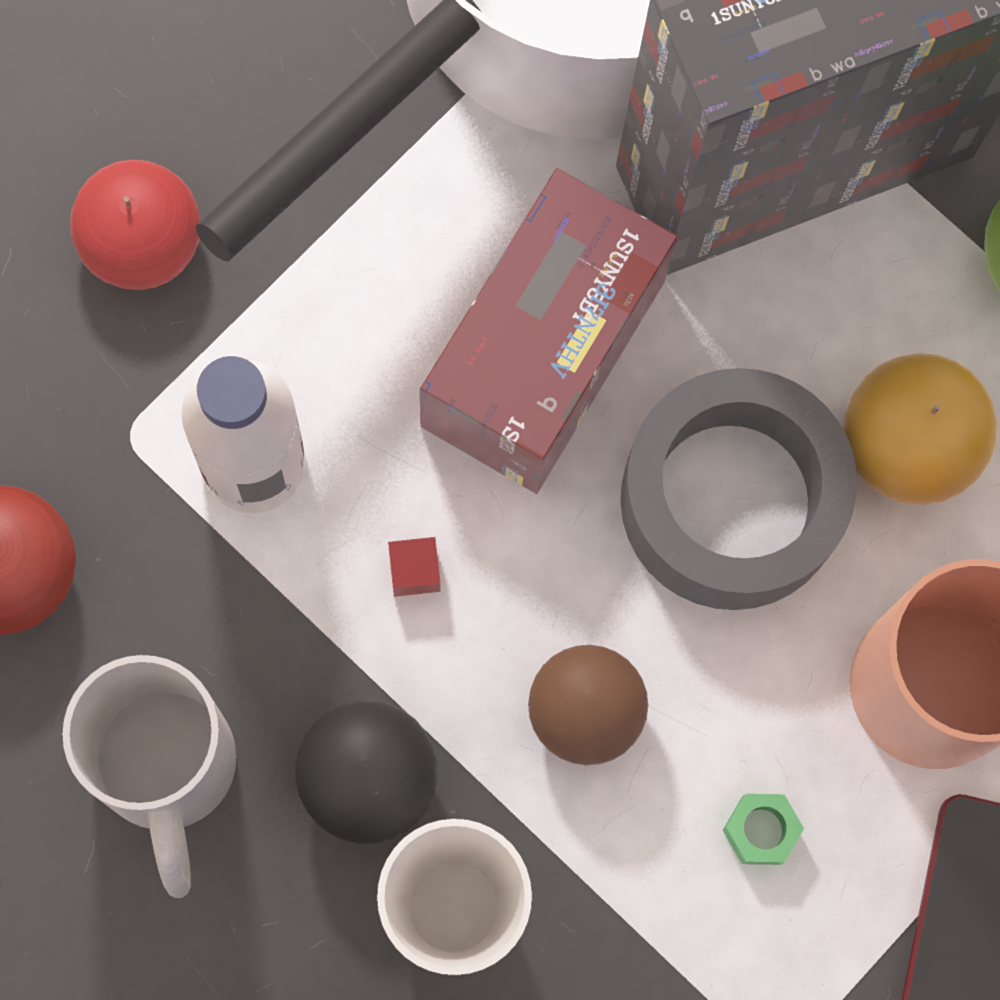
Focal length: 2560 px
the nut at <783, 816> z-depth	1.21 m
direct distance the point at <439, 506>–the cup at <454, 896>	0.19 m
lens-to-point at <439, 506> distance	1.26 m
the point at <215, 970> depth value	1.21 m
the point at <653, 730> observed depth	1.24 m
